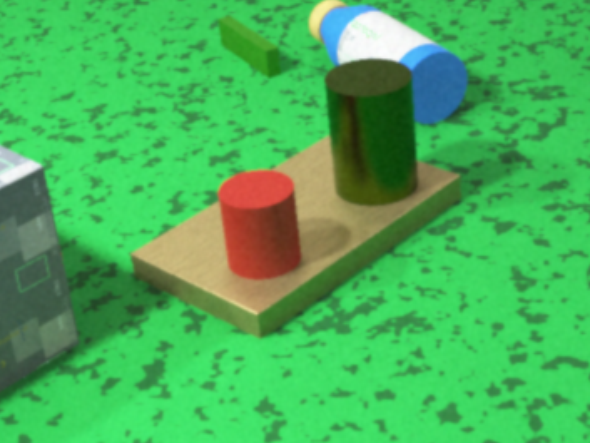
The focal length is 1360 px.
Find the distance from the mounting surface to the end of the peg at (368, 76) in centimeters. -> 6.4
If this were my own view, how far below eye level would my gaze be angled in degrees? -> 31
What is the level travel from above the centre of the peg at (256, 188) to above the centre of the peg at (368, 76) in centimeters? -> 8.7
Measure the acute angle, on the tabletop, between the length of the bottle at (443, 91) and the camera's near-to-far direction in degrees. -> 25
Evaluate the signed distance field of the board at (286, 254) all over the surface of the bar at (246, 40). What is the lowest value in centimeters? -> 11.8
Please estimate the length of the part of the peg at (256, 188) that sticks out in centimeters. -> 4.0
